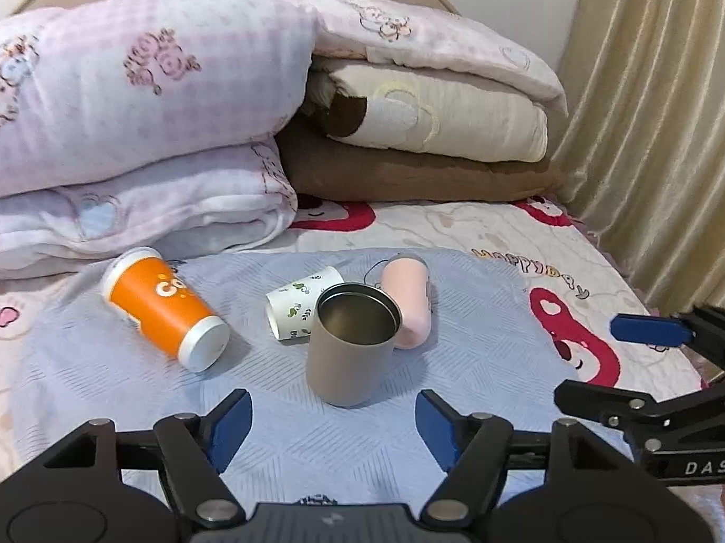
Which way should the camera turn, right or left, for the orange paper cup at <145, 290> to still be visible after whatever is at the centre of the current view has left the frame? Left.
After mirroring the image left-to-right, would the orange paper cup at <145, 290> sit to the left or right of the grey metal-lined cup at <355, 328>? Right.
